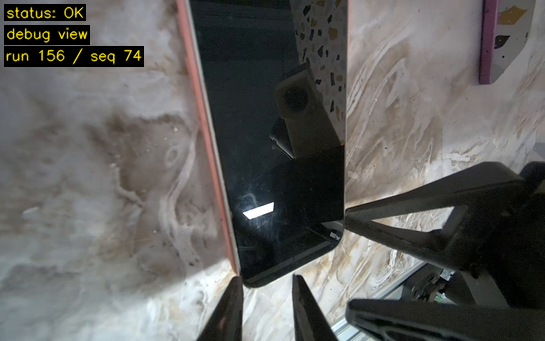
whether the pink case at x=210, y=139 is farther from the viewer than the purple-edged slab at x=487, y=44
no
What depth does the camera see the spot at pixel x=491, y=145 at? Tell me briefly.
242 millimeters, roughly.
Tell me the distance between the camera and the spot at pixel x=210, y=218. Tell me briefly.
100 millimeters or so.
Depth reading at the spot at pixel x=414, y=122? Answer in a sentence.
It's about 156 millimeters away.
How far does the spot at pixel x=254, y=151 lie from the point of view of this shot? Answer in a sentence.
It's roughly 89 millimeters from the lens.
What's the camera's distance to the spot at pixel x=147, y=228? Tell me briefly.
Maybe 87 millimeters.
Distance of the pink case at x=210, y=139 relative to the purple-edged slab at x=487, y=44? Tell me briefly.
Estimated: 246 millimeters.
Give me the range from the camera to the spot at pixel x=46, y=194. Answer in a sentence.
The spot at pixel x=46, y=194 sits about 69 millimeters away.
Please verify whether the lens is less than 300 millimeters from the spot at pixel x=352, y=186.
yes
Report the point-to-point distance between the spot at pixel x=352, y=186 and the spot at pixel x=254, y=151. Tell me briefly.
Around 89 millimeters, point to point.
